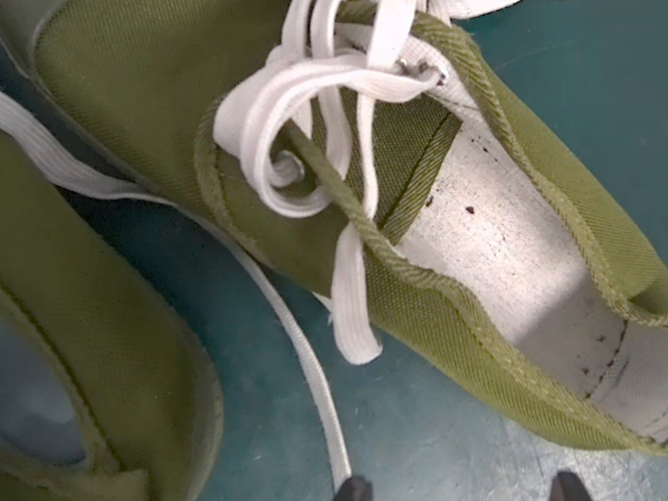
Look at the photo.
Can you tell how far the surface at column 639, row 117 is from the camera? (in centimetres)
Roughly 22.6 centimetres

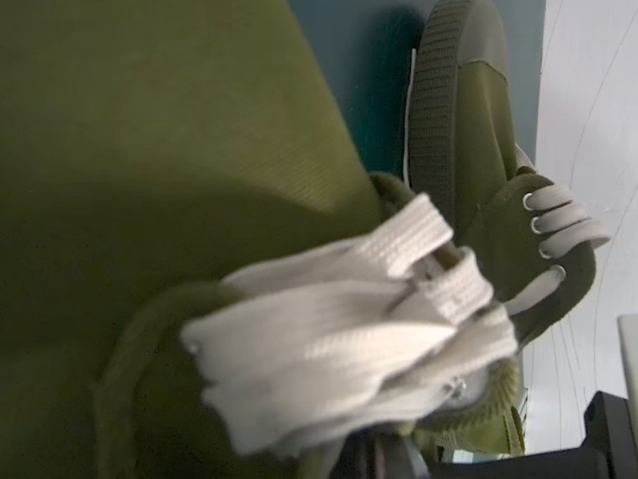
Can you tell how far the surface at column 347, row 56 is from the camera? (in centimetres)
Roughly 17.4 centimetres

